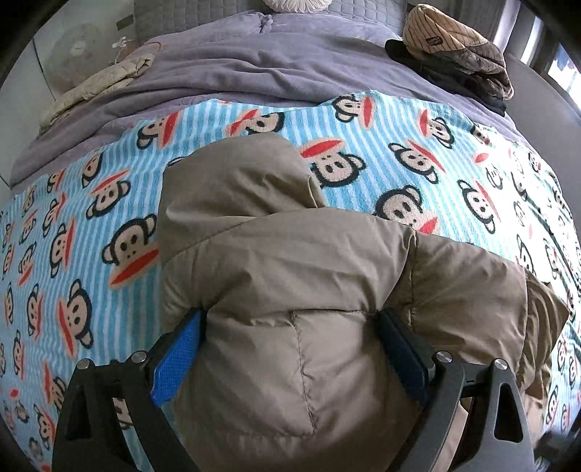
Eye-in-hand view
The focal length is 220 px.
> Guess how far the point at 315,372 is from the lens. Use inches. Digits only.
3.7
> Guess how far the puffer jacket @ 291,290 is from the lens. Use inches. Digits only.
4.1
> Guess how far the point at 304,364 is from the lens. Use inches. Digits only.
3.7
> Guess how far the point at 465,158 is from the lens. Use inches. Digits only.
9.6
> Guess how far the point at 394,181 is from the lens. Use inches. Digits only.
8.7
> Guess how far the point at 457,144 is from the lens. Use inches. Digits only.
10.0
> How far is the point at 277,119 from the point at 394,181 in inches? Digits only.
6.5
